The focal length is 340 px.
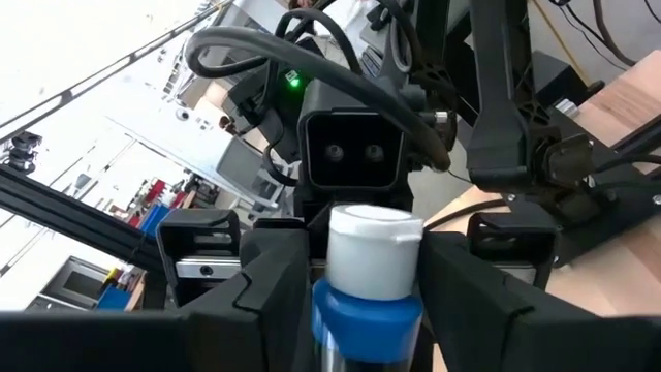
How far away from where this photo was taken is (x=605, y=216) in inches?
13.50

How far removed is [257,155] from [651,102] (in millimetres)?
3130

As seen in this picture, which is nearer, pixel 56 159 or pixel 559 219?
pixel 559 219

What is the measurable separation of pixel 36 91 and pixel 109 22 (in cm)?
109.5

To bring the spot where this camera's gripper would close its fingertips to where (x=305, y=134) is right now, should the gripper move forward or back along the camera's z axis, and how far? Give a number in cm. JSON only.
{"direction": "forward", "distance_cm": 4.2}

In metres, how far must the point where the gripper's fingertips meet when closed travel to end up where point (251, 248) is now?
0.054

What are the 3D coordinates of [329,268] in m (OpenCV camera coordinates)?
(0.000, 0.023, 0.098)

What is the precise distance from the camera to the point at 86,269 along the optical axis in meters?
3.586

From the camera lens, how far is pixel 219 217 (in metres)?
0.162

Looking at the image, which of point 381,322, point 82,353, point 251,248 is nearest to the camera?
point 82,353

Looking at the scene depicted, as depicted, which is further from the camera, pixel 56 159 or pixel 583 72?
pixel 56 159

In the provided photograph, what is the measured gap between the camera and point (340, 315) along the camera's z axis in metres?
0.091

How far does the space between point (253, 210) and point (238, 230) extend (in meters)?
3.328

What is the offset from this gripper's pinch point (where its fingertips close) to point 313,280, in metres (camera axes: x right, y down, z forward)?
(-0.018, 0.024, 0.047)

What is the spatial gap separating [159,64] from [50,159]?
1649mm

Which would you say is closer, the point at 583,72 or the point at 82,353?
the point at 82,353

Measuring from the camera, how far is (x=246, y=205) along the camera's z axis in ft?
11.272

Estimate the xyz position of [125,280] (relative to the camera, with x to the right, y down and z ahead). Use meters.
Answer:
(-1.890, 0.847, 3.071)

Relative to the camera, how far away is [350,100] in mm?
146

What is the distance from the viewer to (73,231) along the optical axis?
366 mm

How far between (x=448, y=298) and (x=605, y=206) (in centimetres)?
36.8

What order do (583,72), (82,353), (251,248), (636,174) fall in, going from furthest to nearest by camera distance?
(583,72) > (636,174) > (251,248) > (82,353)

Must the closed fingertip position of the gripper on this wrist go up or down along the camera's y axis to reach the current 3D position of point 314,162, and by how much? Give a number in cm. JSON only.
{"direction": "up", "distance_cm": 3.1}

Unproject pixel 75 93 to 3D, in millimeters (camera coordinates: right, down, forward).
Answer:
(-2595, -976, 3385)

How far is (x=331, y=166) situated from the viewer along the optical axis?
0.527 feet

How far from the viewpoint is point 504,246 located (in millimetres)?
155

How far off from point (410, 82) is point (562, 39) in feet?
4.908
